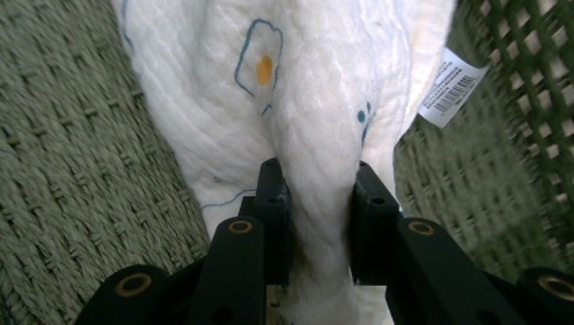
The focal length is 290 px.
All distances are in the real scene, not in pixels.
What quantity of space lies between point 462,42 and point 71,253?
8.55 inches

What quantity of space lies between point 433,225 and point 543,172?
13.1 cm

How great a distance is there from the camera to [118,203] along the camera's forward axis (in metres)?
0.130

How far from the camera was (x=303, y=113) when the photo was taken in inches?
3.22

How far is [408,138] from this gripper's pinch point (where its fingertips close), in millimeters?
69

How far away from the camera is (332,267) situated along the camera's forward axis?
86mm

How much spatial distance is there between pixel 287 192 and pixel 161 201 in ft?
0.248

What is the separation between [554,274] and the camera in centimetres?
5.8

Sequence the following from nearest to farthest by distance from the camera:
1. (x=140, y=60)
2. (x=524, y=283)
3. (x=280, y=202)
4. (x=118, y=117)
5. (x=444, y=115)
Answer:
1. (x=524, y=283)
2. (x=280, y=202)
3. (x=140, y=60)
4. (x=118, y=117)
5. (x=444, y=115)

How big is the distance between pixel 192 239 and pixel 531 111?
0.585 ft

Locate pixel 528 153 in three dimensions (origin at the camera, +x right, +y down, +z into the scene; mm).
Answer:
(132, -5, 159)

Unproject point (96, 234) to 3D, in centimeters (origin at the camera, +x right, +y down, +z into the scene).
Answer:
(-8.4, 3.2, 12.9)

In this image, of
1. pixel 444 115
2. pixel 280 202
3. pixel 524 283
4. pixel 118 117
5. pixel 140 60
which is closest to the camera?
pixel 524 283

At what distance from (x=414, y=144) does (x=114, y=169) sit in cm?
14.6

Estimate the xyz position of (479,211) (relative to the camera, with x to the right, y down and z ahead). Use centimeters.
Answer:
(10.6, 2.7, 16.0)

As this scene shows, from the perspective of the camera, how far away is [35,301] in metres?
0.126

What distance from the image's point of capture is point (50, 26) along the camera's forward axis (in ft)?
0.411

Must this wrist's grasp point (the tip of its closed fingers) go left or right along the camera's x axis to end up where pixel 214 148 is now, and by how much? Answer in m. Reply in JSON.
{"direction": "left", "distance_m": 0.035}

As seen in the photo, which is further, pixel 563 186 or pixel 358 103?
pixel 563 186

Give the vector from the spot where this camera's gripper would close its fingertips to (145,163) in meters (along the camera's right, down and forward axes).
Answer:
(-0.073, -0.007, 0.018)

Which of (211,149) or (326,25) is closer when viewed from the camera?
(326,25)

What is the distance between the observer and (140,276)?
0.058 metres

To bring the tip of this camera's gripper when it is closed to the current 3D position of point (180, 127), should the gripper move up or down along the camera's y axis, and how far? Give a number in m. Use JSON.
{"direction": "up", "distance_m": 0.020}

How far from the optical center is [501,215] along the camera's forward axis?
0.162 m

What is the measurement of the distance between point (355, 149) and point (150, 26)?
0.081 meters

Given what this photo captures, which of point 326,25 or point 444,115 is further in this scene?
point 444,115

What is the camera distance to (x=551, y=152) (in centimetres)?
14.7
